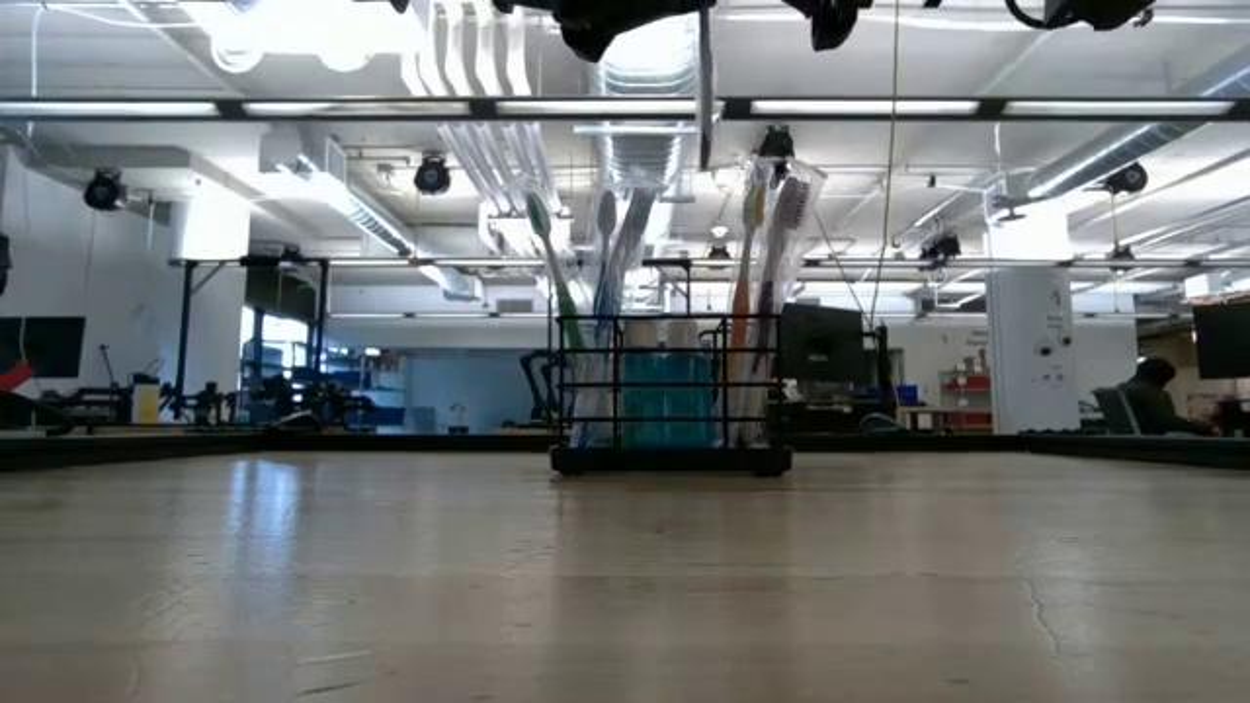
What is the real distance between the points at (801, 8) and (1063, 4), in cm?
14.6
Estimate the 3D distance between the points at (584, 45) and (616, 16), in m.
0.057
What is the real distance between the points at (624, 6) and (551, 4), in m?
0.048
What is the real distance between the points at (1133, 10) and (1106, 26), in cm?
1.5
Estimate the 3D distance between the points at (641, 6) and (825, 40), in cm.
13.8
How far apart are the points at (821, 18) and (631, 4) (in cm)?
15.2
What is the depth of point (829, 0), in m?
0.454
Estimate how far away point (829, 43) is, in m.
0.463
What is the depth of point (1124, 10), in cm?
37.7
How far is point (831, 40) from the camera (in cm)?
45.6
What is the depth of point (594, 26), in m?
0.497
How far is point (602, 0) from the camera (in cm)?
39.3
